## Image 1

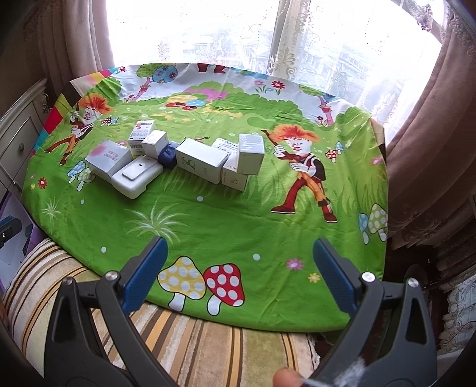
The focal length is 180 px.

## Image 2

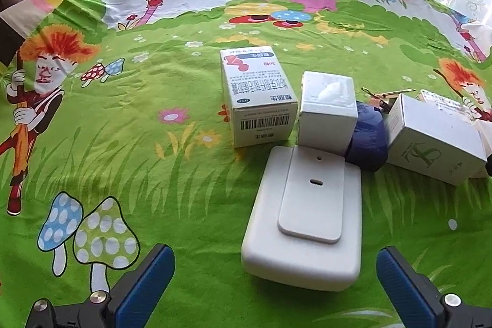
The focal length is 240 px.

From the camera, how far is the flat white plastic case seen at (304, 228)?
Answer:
Around 11.9 cm.
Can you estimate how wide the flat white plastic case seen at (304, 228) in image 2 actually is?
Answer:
I'd say 6.0 cm.
